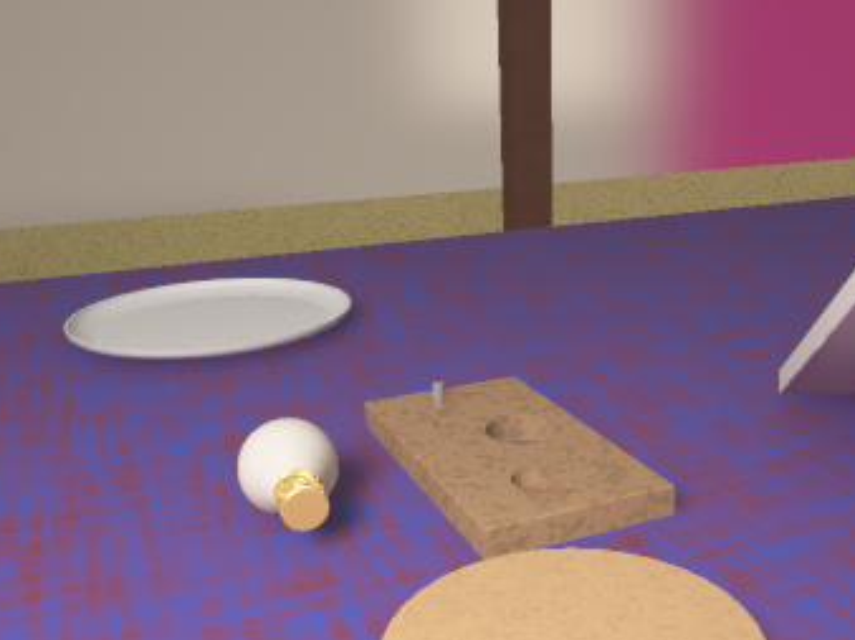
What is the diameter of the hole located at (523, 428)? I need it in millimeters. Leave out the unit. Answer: 26
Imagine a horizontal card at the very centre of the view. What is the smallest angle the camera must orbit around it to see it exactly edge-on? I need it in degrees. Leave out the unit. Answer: 16
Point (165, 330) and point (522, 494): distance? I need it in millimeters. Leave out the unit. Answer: 277
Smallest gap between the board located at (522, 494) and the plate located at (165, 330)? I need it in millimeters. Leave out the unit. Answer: 101
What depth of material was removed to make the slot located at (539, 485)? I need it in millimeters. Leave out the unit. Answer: 6
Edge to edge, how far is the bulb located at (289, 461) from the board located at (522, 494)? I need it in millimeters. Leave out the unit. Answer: 26
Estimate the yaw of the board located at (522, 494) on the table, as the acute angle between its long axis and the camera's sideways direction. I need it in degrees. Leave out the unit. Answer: 70
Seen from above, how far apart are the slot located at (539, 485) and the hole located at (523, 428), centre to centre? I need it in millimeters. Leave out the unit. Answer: 46
